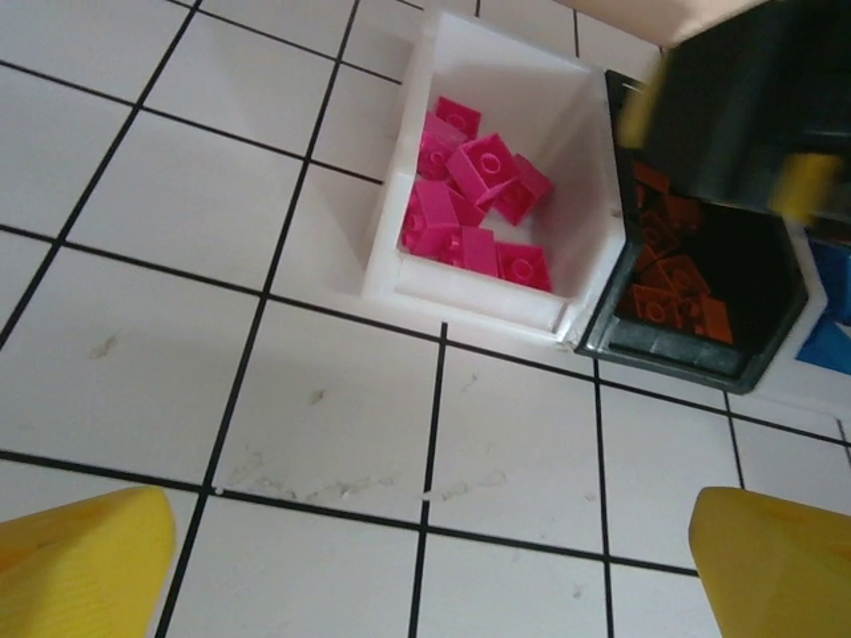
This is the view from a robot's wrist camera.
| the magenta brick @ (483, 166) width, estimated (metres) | 0.04 |
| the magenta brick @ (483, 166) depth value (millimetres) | 305 |
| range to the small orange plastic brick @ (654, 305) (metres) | 0.33 |
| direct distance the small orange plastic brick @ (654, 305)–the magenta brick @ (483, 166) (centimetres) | 14 |
